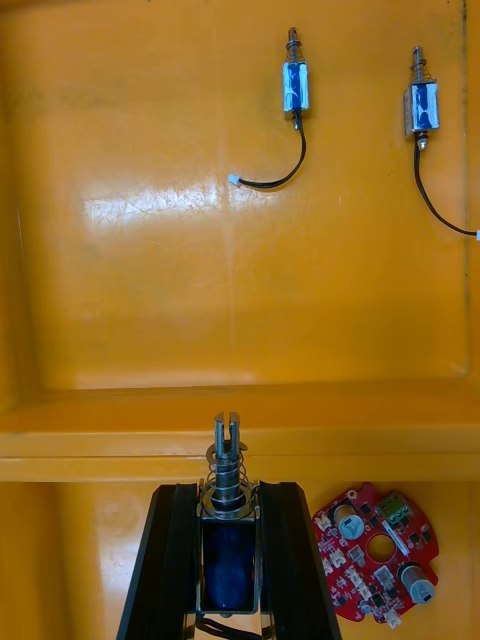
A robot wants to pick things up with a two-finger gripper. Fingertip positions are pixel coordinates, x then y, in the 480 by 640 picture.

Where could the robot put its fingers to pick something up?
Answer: [[265, 84], [324, 79]]

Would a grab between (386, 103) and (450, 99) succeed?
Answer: Yes

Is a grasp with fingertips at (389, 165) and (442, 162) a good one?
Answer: No

